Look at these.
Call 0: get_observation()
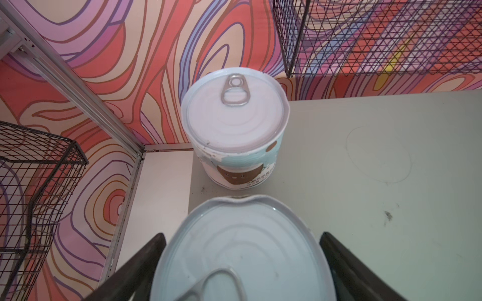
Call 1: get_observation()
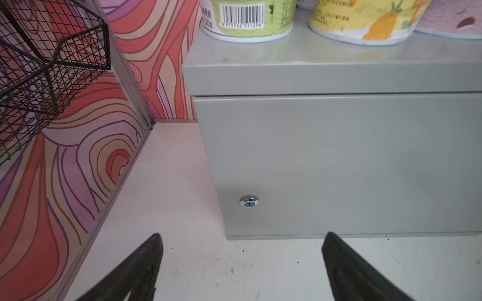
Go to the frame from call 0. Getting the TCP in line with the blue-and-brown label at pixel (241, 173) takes 0 mm right and 16 mm up.
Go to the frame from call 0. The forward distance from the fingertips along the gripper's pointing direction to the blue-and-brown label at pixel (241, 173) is 42 mm.
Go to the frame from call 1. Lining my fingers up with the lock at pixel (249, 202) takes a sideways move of 11 mm right.
